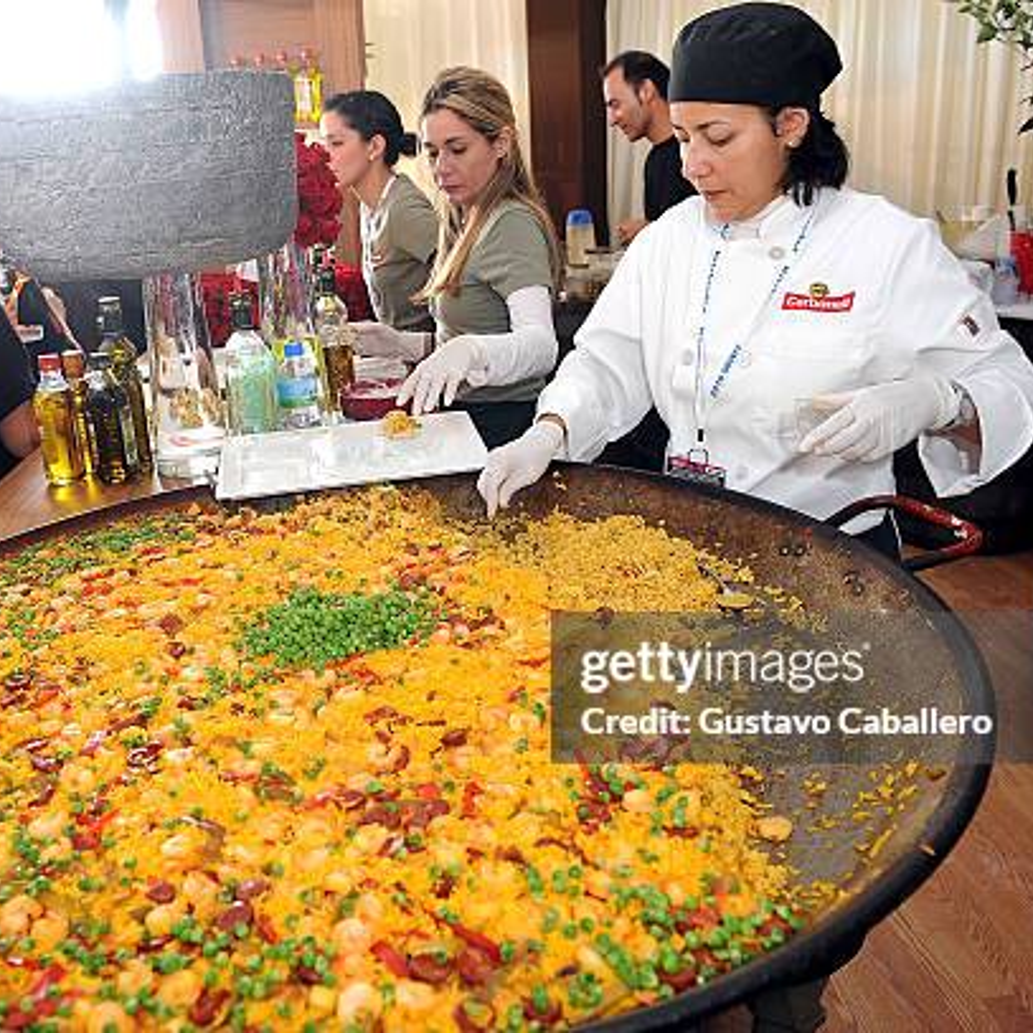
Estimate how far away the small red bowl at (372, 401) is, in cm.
282.4
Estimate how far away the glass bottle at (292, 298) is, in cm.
284.6
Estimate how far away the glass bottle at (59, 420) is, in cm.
249.2
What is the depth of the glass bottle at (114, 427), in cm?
249.6
